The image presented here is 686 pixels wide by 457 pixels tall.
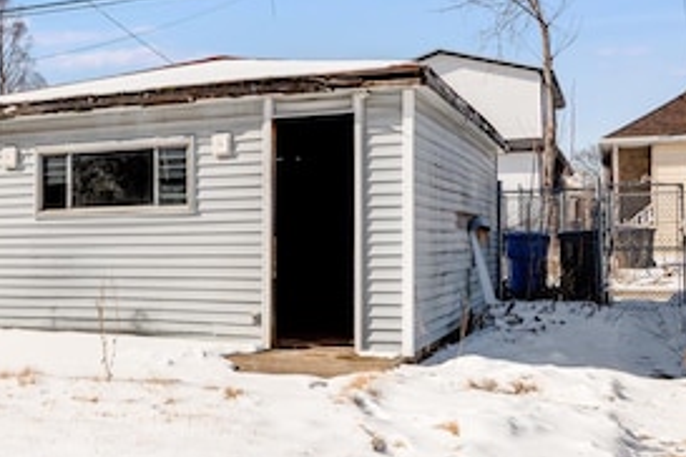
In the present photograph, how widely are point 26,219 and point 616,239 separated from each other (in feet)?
50.7

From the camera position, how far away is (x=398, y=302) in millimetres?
8986

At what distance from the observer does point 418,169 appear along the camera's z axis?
29.8ft

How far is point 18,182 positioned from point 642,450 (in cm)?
706

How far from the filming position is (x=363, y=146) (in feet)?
29.3

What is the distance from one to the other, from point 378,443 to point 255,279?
419cm

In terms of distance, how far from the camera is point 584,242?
1573 cm

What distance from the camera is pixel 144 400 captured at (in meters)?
6.35

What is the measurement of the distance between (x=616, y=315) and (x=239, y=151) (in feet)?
22.4

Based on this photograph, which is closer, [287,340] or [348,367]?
[348,367]

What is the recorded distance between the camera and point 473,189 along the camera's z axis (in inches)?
505

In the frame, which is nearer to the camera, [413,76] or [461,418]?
[461,418]

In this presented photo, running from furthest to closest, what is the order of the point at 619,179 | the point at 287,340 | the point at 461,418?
the point at 619,179 > the point at 287,340 > the point at 461,418

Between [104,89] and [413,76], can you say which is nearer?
[413,76]

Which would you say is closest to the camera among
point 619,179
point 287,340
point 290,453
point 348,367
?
point 290,453

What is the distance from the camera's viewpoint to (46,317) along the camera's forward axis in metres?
10.1

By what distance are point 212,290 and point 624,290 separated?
11.9 metres

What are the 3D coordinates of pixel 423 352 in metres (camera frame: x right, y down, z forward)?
(0.75, 1.21, 9.38)

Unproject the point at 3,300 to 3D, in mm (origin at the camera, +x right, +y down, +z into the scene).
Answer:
(-3932, 847, 10252)

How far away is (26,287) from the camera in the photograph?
10166mm

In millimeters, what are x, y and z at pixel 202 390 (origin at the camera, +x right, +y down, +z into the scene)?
(-1063, 1217, 6885)

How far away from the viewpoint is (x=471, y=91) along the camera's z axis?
32626mm

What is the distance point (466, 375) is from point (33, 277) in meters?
4.96
